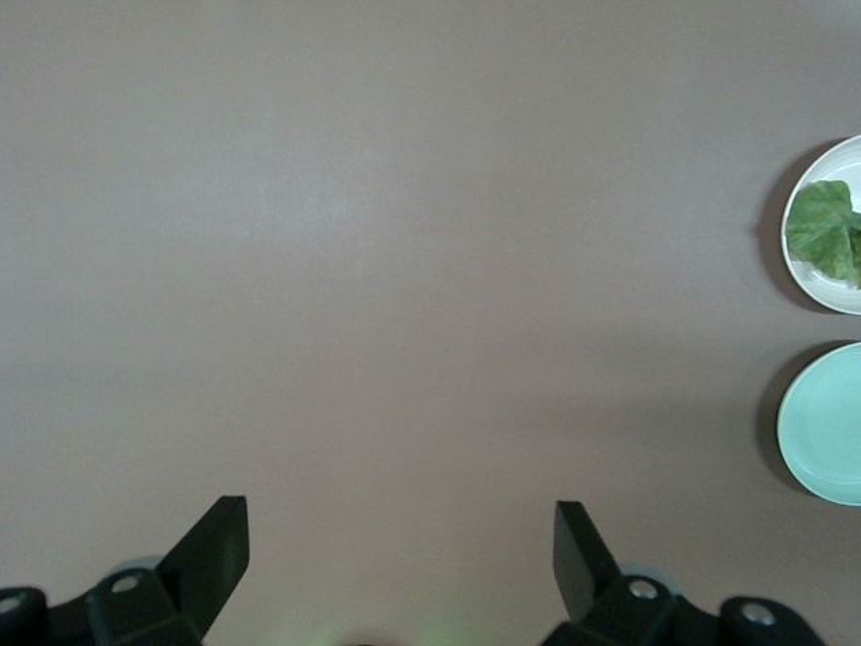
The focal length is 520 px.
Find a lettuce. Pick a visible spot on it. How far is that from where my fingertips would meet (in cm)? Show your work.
Where the fingertips would meet: pixel (402, 526), depth ~ 16.4 cm
Lettuce: pixel (824, 225), depth ~ 56.1 cm
Ahead = object depth - fingertip depth = 56.1 - 16.4 = 39.7 cm
Right of the fingertips ~ 43.3 cm
Down from the fingertips ~ -17.4 cm
Straight-line distance = sqrt(ahead**2 + right**2 + down**2) = sqrt(39.7**2 + 43.3**2 + (-17.4)**2) = 61.3 cm
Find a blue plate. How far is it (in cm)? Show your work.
Location: (821, 409)
Edge pixels: (819, 358), (819, 495)
Size in pixels = 495 - 358 = 137 px
True size ~ 16.6 cm
Depth = focal length * true size / size in pixels = 520 * 16.6 / 137 = 63.0 cm
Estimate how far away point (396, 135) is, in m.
0.602
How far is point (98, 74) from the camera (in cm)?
61.0
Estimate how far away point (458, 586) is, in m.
0.676
